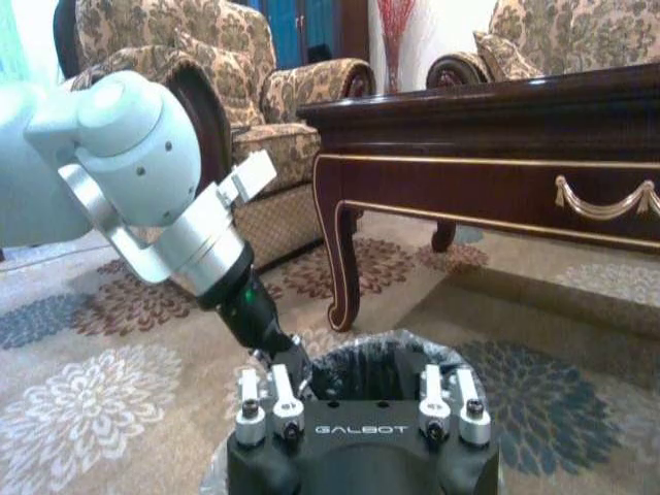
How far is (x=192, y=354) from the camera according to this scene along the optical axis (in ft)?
3.268

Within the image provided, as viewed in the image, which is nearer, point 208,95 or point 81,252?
point 208,95

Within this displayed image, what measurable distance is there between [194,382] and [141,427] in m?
0.147

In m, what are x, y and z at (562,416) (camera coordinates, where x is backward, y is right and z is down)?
(-0.695, 0.479, 0.253)

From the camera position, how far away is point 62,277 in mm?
1604

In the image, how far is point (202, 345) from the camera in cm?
102.6

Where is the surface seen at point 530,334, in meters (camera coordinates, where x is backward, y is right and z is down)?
(-0.939, 0.556, 0.169)

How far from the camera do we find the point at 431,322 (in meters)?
1.035

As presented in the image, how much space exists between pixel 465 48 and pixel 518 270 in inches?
67.89

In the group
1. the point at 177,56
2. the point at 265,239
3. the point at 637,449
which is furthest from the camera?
the point at 265,239

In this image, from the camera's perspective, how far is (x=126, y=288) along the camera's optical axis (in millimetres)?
1429

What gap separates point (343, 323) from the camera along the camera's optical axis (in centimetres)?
101.5

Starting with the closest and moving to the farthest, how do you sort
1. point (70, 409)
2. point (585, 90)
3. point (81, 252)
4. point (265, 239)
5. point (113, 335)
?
point (585, 90)
point (70, 409)
point (113, 335)
point (265, 239)
point (81, 252)

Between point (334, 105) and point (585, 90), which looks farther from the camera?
point (334, 105)

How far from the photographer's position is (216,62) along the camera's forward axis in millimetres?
1607

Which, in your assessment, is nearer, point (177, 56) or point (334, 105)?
point (334, 105)

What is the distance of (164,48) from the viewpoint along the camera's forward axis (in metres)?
0.994

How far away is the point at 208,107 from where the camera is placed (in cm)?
108.5

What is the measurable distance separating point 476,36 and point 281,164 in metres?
1.278

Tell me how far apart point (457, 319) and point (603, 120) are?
0.609 metres

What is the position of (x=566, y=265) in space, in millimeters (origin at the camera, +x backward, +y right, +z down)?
(-1282, 900, 31)

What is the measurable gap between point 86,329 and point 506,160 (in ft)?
4.419

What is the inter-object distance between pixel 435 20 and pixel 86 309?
2.670 meters
